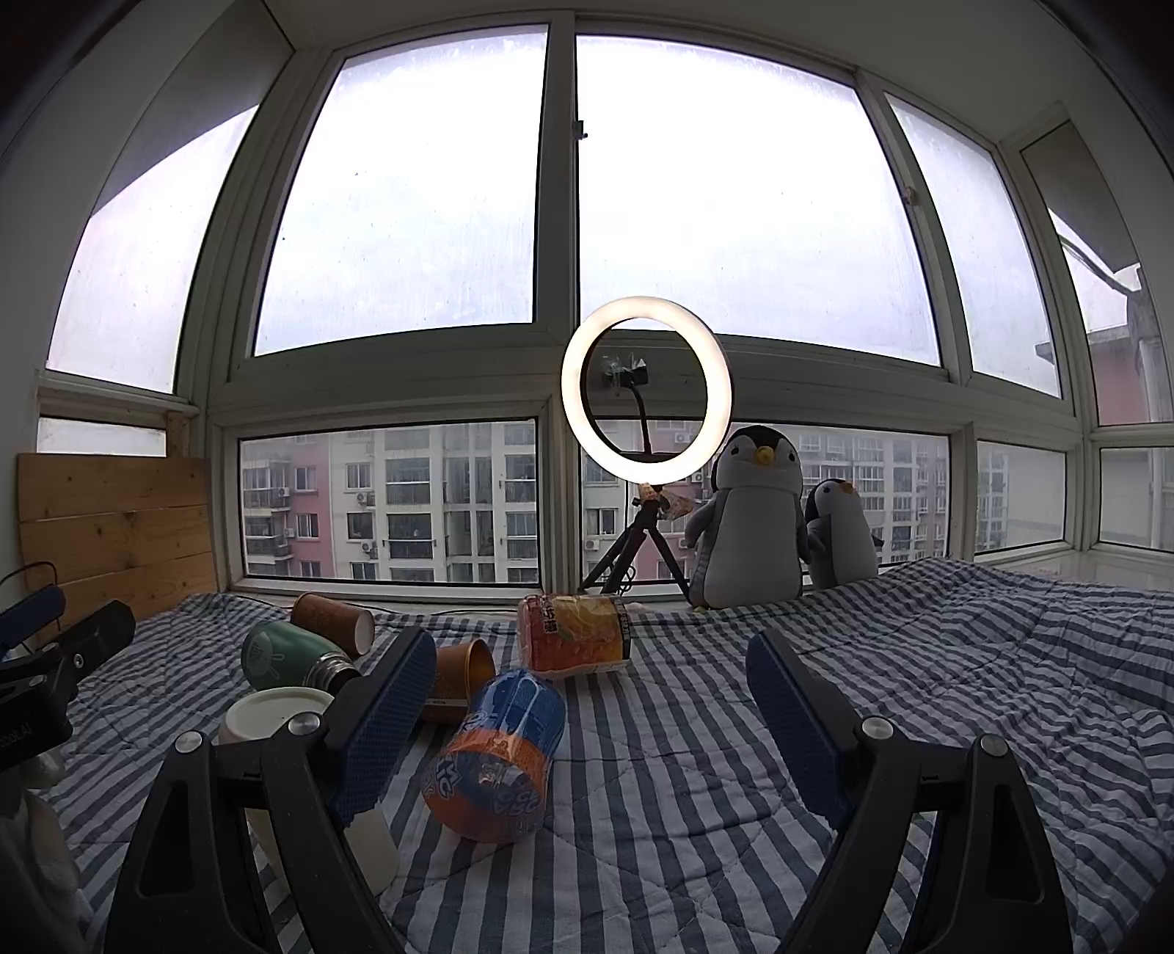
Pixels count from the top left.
Depth of the orange snack pack seen at (564, 634) from the viewer, in millimetres?
Answer: 397 millimetres
For my lab report, what is the width of the orange snack pack seen at (564, 634), in millimetres?
Answer: 104 millimetres
How far into the scene is the tripod seen at (625, 548), counting from the camera, in millimetres?
Answer: 634 millimetres
What is the direct line distance between the tripod seen at (625, 548) and the orange snack pack seen at (564, 634), in millimetres?
Answer: 255 millimetres
